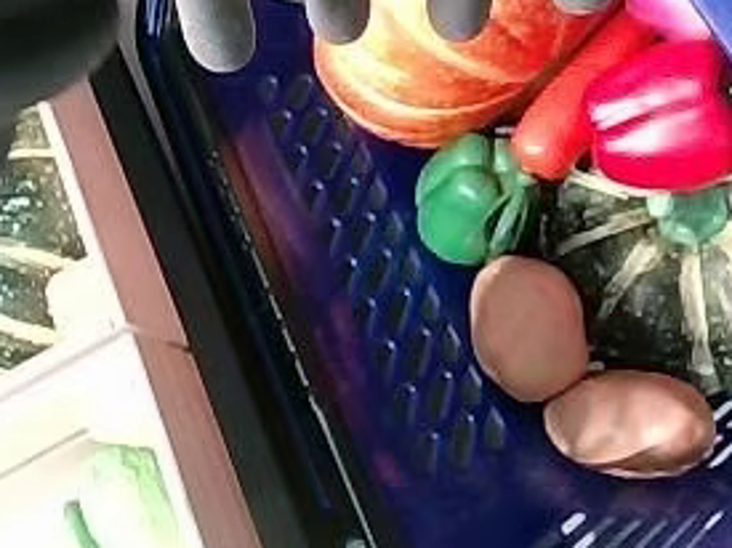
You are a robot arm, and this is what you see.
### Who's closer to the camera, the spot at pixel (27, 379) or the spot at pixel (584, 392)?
That's the spot at pixel (27, 379).

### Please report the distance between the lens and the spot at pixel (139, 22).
Somewhere near 52 centimetres.

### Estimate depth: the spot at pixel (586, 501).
Close to 47 centimetres.

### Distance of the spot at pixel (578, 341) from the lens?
It's about 50 centimetres away.

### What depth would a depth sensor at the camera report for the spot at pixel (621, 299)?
The depth is 50 centimetres.

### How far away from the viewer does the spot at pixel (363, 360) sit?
It's about 48 centimetres away.

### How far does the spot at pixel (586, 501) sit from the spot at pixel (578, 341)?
About 9 centimetres.

